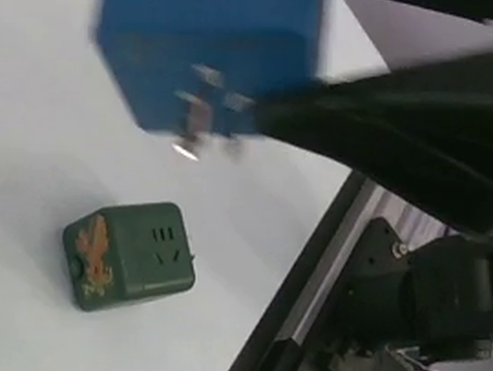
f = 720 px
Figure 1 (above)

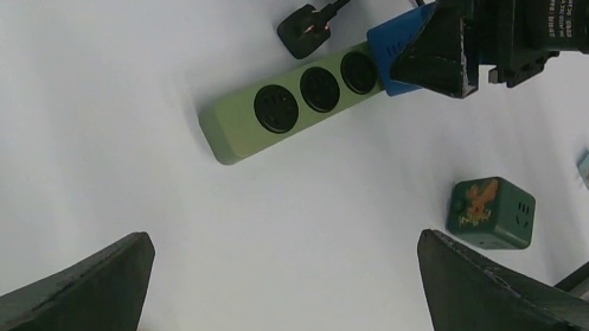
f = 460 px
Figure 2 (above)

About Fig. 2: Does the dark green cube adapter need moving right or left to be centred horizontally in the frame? left
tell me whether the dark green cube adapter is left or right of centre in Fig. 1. left
